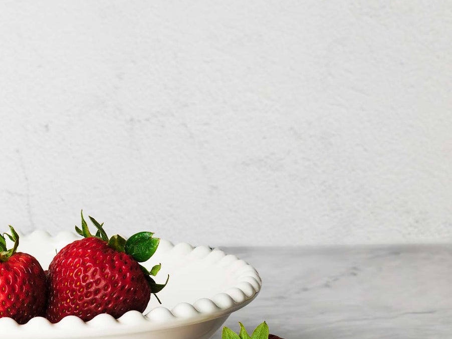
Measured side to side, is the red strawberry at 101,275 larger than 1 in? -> yep
